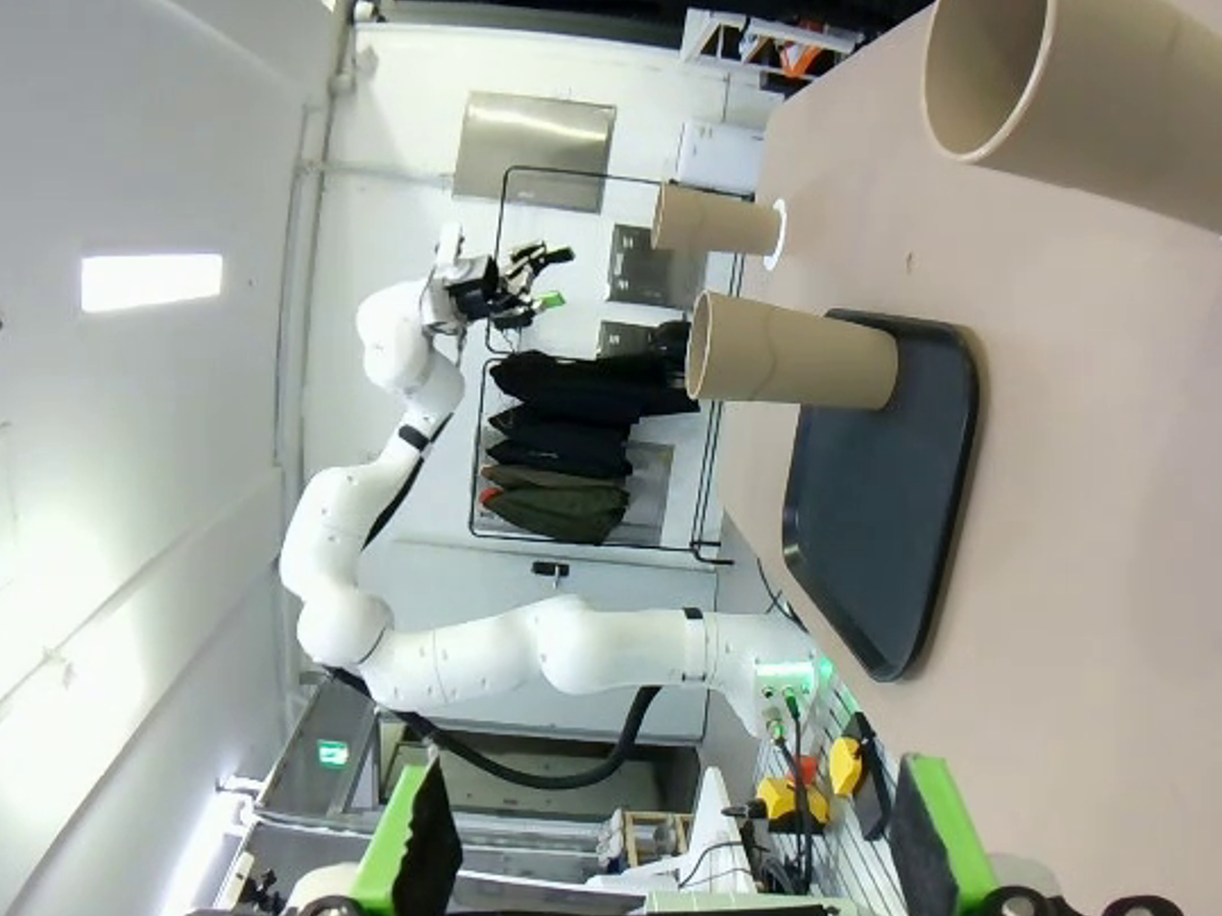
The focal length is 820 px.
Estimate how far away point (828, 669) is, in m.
1.08
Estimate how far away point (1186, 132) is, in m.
0.19
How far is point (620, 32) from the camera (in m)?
3.76
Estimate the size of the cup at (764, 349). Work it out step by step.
True span ≈ 17.0 cm
Edge pixels: (689, 344), (897, 360)
Span in the image = sqrt((897 - 689)^2 + (360 - 344)^2) = 209 px
